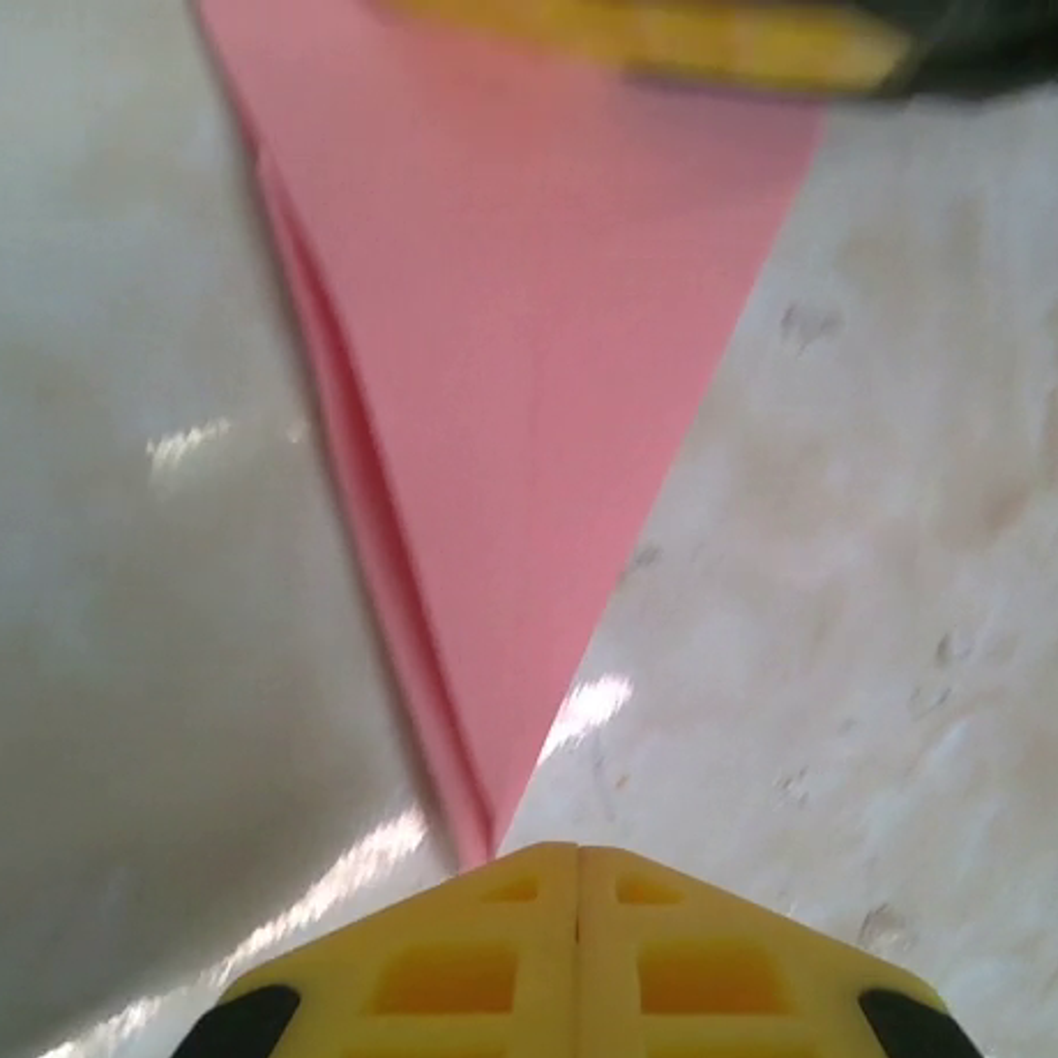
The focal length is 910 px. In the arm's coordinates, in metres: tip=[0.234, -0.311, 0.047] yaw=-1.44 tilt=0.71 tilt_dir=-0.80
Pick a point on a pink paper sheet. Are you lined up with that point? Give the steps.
Pink paper sheet: pixel (524, 240)
Where the gripper would land if lowered straight down: (438, 806)
Offset right in the image ≈ 0.012 m
Offset up in the image ≈ 0.076 m
Image right, in the arm's axes = (cos(yaw), sin(yaw)) = (cos(-1.44), sin(-1.44)) = (0.130, -0.991)
Image up, in the arm's axes = (-sin(yaw), cos(yaw)) = (0.991, 0.130)
Move = offset right × image right + offset up × image up = 0.012 × (0.130, -0.991) + 0.076 × (0.991, 0.130) = (0.077, -0.002) m
Target = tip + move = (0.234, -0.311) + (0.077, -0.002) = (0.311, -0.313) m
Length of the move = √(0.077² + (-0.002)²) = 0.077 m
Lined up (within 0.02 m)? 0.077 ≥ 0.02, so no
